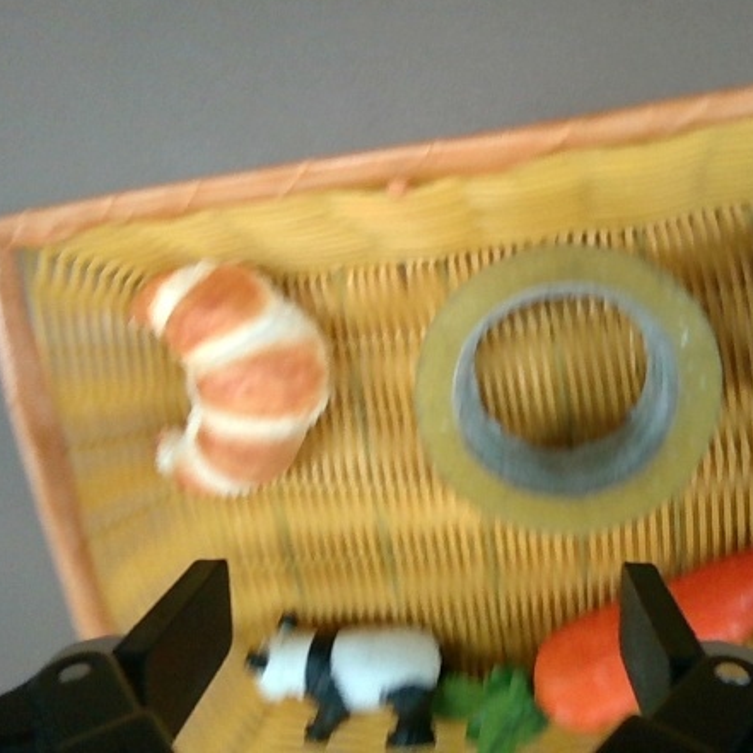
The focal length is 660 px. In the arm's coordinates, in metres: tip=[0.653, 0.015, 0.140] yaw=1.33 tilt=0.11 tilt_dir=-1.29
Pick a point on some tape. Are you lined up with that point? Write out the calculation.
Tape: at (600, 484)
Spot straight below the gripper: (463, 476)
Offset right in the image ≈ 0.054 m
Offset up in the image ≈ -0.004 m
Image right, in the arm's axes = (cos(yaw), sin(yaw)) = (cos(1.33), sin(1.33)) = (0.238, 0.971)
Image up, in the arm's axes = (-sin(yaw), cos(yaw)) = (-0.971, 0.238)
Move = offset right × image right + offset up × image up = 0.054 × (0.238, 0.971) + (-0.004) × (-0.971, 0.238) = (0.017, 0.051) m
New position = tip + move = (0.653, 0.015) + (0.017, 0.051) = (0.670, 0.066) m
Length of the move = √(0.017² + 0.051²) = 0.054 m
Lined up (within 0.02 m)? 0.054 ≥ 0.02, so no
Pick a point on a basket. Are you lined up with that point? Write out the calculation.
Basket: at (697, 181)
Spot straight below the gripper: (463, 476)
Offset right in the image ≈ 0.088 m
Offset up in the image ≈ 0.110 m
Image right, in the arm's axes = (cos(yaw), sin(yaw)) = (cos(1.33), sin(1.33)) = (0.238, 0.971)
Image up, in the arm's axes = (-sin(yaw), cos(yaw)) = (-0.971, 0.238)
Move = offset right × image right + offset up × image up = 0.088 × (0.238, 0.971) + 0.110 × (-0.971, 0.238) = (-0.086, 0.112) m
New position = tip + move = (0.653, 0.015) + (-0.086, 0.112) = (0.567, 0.127) m
Length of the move = √((-0.086)² + 0.112²) = 0.141 m
Lined up (within 0.02 m)? 0.141 ≥ 0.02, so no
